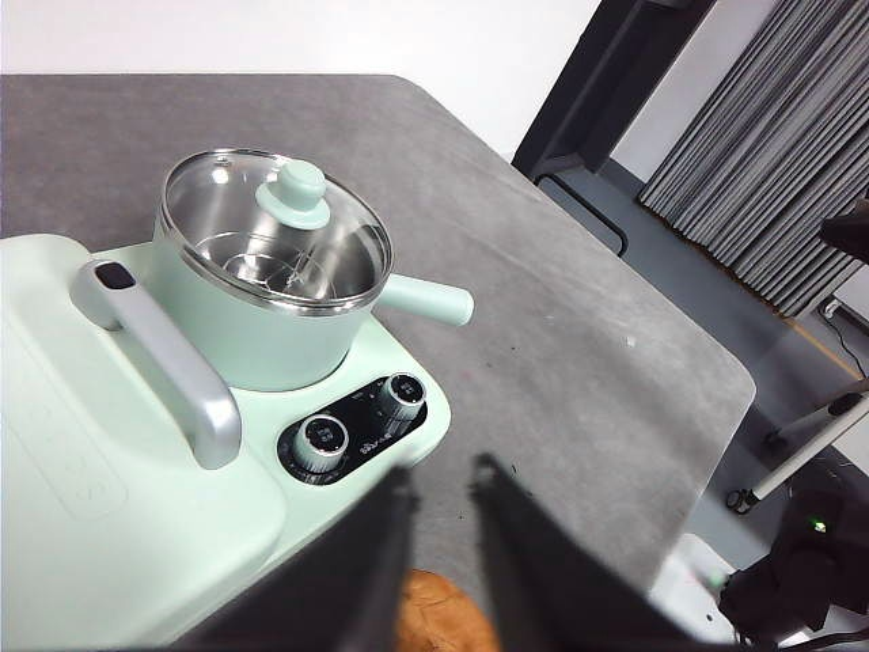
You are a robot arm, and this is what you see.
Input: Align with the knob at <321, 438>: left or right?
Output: left
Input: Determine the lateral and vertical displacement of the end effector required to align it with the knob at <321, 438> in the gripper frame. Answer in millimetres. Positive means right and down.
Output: (-81, 137)
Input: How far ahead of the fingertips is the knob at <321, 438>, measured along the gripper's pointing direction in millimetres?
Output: 245
